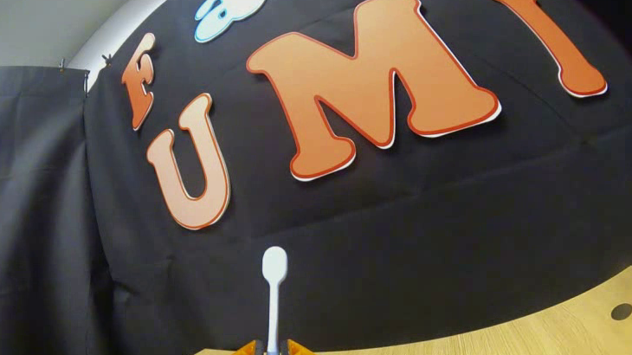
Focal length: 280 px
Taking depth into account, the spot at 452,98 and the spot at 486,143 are 9 cm apart.
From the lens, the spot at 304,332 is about 48 cm away.
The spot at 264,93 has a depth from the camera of 50 cm.
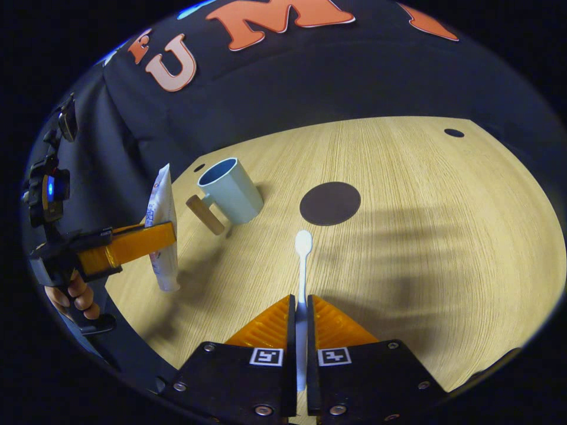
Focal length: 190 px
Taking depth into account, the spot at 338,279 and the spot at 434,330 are 12 cm apart.
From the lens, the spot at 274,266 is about 21 cm away.
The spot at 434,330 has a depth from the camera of 9 cm.
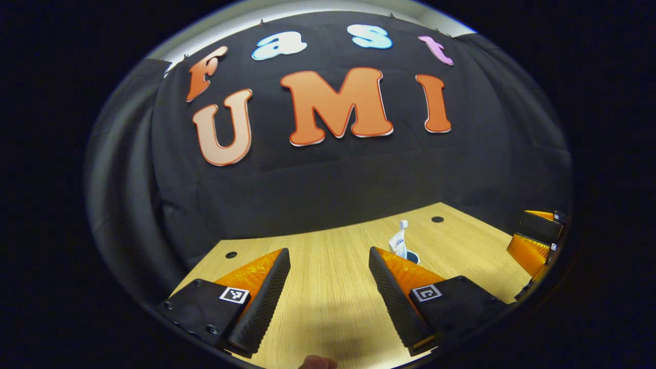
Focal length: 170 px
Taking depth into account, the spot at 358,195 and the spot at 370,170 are 9 cm apart.
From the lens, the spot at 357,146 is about 41 cm away.
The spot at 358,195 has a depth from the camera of 45 cm.
